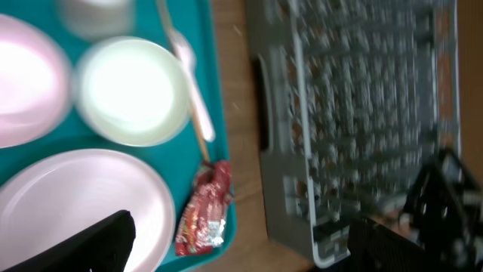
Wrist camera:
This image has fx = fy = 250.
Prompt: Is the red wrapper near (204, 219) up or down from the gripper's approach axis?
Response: down

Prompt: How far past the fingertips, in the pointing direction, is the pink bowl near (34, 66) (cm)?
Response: 18.9 centimeters

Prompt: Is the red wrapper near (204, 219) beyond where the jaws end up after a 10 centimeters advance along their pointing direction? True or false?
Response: true

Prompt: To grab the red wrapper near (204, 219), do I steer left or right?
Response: left

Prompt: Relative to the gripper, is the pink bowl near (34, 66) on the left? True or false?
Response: true

